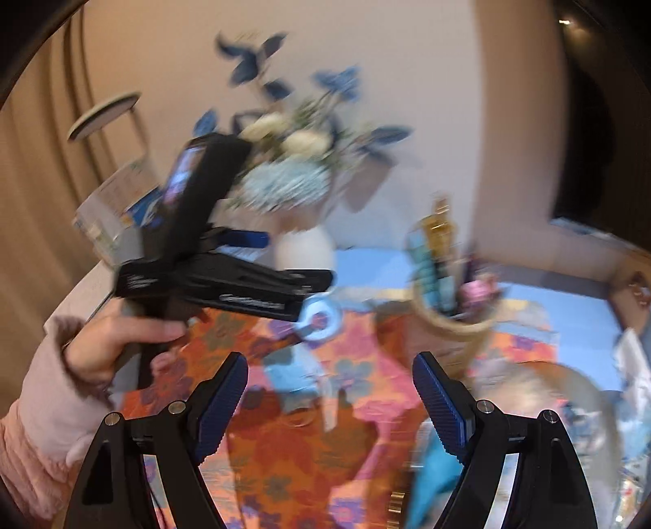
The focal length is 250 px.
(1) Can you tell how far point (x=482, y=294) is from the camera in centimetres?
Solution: 19.9
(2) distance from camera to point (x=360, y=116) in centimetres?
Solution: 31.3
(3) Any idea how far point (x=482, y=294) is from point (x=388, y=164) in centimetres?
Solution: 26.0
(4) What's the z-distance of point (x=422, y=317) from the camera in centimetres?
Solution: 21.3
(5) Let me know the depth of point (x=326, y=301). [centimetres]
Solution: 37.5
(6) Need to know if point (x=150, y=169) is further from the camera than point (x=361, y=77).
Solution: Yes
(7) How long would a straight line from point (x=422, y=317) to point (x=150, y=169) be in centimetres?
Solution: 68.3
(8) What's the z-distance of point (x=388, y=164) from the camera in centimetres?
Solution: 35.7
